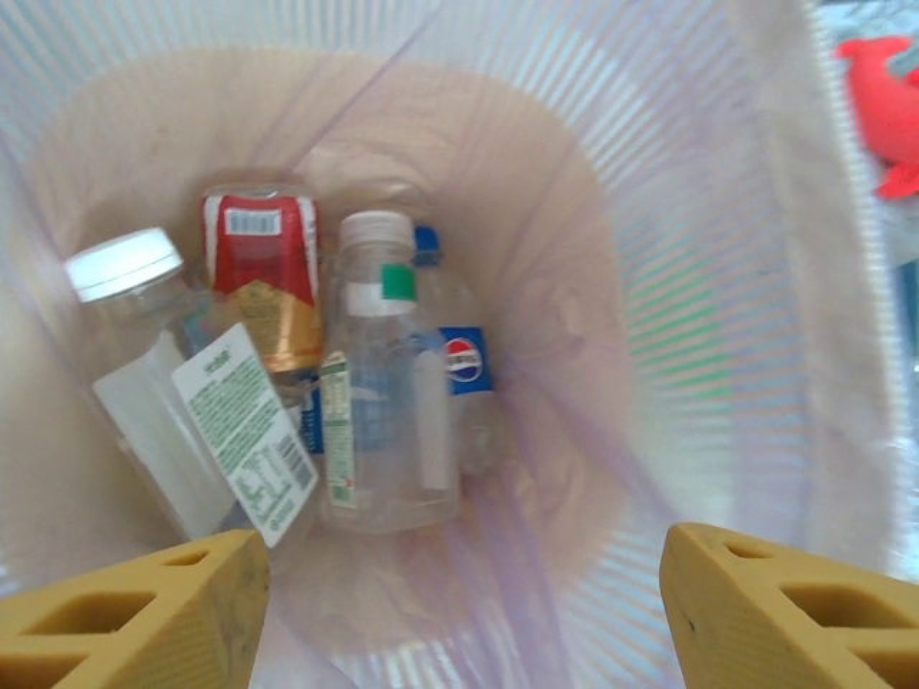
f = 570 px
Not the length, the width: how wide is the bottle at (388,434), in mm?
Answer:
64
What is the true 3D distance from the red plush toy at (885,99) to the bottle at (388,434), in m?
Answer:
0.560
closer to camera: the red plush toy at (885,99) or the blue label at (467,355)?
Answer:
blue label
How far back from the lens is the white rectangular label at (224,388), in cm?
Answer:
24.4
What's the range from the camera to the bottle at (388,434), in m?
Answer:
0.282
